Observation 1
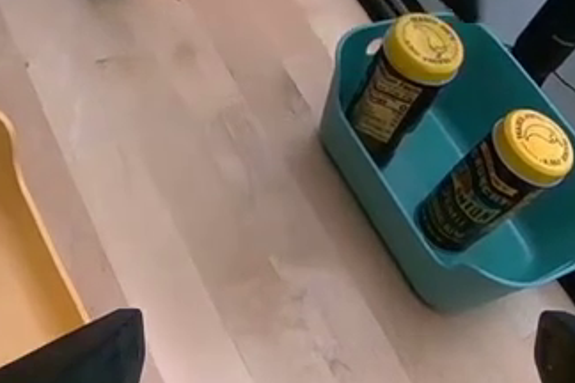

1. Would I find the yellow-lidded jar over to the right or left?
right
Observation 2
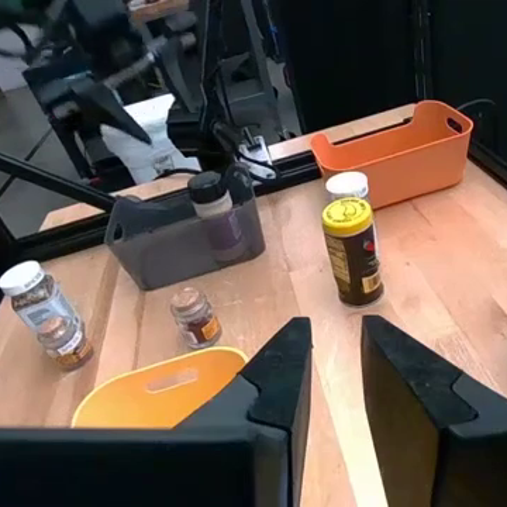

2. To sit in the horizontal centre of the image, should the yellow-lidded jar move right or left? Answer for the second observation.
left
